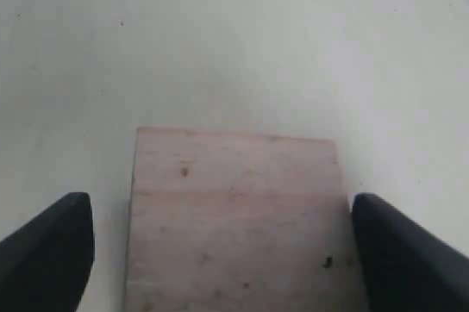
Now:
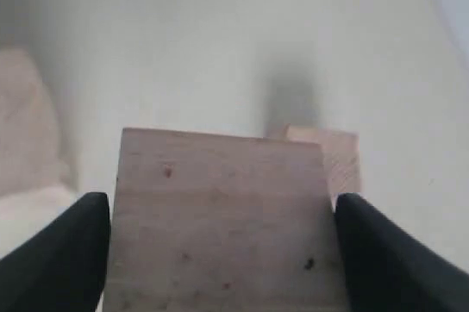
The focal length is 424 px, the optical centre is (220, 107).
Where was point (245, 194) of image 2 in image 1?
moved
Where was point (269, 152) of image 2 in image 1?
moved
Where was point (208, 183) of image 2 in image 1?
moved
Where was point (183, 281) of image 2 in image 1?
moved
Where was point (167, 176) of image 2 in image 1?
moved
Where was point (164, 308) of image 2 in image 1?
moved
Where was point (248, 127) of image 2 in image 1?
hidden
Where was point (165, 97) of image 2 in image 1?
hidden
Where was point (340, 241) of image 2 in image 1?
on the gripper
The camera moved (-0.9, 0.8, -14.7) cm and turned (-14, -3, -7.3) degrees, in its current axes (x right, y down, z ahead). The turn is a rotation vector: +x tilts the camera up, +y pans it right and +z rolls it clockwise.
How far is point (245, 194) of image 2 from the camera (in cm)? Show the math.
Match in image 1: it moved, so can't triangulate
Depth ≈ 11.2 cm
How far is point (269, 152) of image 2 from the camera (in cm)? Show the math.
Match in image 1: it moved, so can't triangulate
Depth ≈ 12.0 cm
